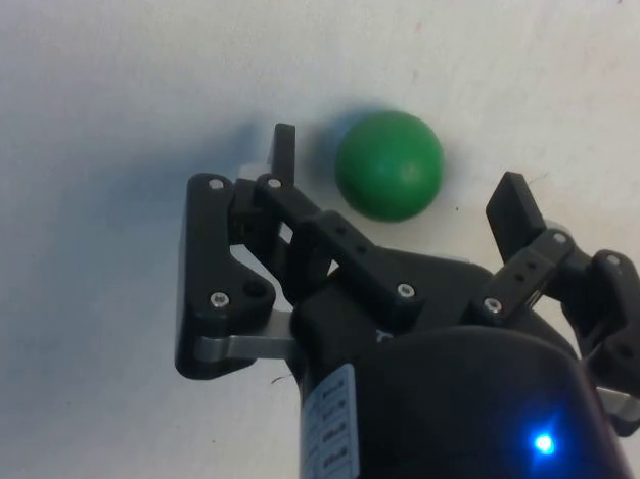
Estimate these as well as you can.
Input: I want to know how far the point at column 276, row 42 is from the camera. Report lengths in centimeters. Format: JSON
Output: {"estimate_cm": 24.0}
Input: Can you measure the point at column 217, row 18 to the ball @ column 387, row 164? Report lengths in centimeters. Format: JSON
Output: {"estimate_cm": 8.3}
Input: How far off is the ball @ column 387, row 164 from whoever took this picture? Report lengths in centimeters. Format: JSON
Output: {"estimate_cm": 23.3}
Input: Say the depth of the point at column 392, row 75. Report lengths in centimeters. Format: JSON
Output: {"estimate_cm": 25.3}
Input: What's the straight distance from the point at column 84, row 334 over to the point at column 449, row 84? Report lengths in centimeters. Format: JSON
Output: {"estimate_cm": 21.8}
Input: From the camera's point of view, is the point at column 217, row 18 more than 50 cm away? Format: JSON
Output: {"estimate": false}
